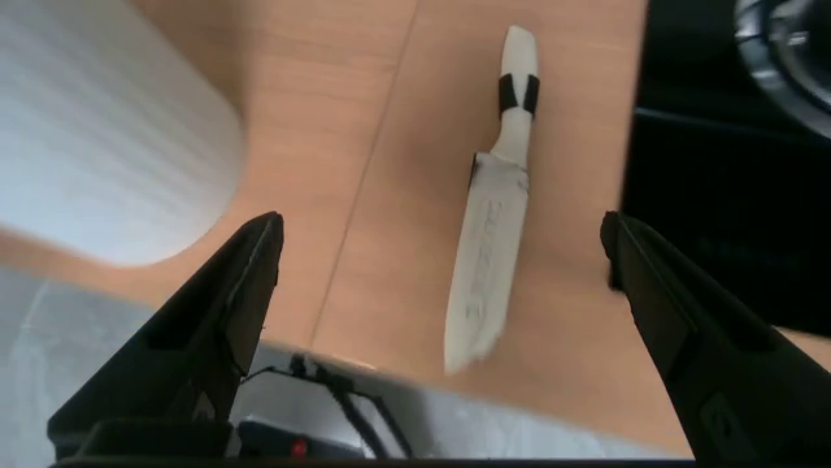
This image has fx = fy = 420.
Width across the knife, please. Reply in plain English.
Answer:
Width-wise, the knife comes in at 4.4 cm.
